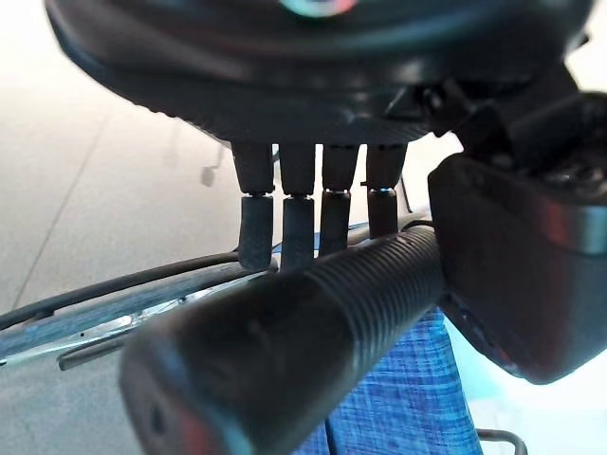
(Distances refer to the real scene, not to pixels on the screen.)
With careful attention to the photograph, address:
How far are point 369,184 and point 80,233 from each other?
0.75m

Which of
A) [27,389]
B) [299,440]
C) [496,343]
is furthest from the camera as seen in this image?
[27,389]

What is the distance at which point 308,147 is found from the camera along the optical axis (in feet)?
0.38

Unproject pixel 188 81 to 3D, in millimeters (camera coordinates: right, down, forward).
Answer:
(-24, -29, 54)

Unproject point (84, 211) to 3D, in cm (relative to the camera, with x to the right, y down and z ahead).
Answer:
(-53.8, -6.1, 66.7)

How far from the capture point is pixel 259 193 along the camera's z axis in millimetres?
130

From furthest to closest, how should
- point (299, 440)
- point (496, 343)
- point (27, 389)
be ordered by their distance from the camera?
point (27, 389)
point (496, 343)
point (299, 440)

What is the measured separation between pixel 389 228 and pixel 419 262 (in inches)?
2.34

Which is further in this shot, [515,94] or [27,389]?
[27,389]

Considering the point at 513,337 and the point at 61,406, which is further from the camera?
the point at 61,406

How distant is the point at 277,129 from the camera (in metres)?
0.07

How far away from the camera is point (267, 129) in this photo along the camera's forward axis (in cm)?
7.2

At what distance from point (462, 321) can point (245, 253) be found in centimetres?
9.1

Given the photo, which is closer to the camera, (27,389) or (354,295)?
(354,295)

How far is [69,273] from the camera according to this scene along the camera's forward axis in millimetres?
608

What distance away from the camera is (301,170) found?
0.12m

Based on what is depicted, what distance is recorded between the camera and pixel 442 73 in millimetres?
51

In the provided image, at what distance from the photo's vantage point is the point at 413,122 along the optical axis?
0.221ft

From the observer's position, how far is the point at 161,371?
0.04 m

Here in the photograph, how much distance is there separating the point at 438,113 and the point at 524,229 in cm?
2.9

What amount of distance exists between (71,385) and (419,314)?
0.74 m

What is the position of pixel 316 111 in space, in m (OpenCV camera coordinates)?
(0.000, -0.027, 0.061)
